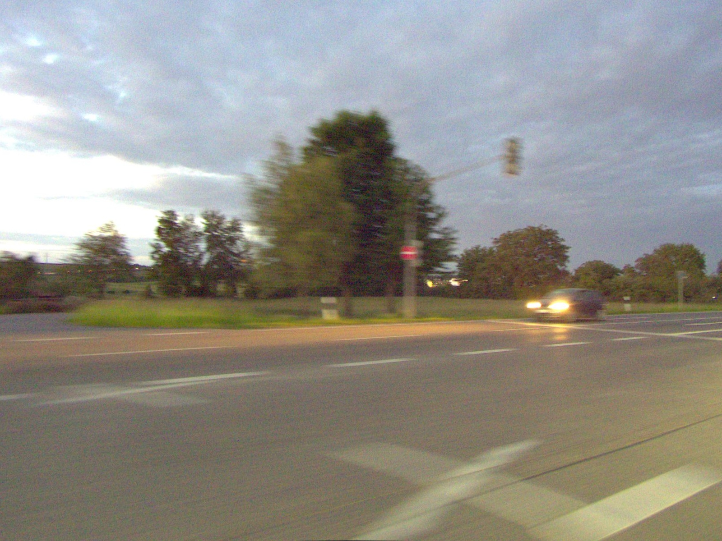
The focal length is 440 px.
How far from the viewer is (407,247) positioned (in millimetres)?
22957

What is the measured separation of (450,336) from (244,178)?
13.1 metres

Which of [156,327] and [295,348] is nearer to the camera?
[295,348]

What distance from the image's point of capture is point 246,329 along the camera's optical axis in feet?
47.1

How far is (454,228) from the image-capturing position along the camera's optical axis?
25.1m

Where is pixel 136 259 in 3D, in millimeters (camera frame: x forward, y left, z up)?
(62183, 31709, 1500)

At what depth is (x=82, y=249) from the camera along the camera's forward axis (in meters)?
59.7

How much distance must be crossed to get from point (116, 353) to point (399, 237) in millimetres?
17590

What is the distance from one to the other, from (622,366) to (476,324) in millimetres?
8794

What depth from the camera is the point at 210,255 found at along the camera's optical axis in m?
71.0

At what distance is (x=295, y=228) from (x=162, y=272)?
5466 cm

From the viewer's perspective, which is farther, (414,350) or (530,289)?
(530,289)

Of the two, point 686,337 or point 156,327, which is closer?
point 686,337

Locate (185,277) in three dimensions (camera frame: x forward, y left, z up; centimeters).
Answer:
(6790, 2703, -93)

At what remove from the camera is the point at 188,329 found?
13.9 m

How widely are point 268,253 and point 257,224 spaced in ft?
5.95

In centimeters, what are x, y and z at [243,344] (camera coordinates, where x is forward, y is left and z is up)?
(1033, 274, -166)

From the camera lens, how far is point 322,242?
2062cm

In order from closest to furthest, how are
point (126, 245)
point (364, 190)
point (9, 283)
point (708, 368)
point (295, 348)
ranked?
point (708, 368) < point (295, 348) < point (364, 190) < point (9, 283) < point (126, 245)

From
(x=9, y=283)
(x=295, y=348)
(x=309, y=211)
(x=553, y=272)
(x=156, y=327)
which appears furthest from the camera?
(x=553, y=272)

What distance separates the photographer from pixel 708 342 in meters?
11.4

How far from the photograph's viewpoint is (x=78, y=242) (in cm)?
5961

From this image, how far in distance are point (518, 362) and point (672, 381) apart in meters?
2.30
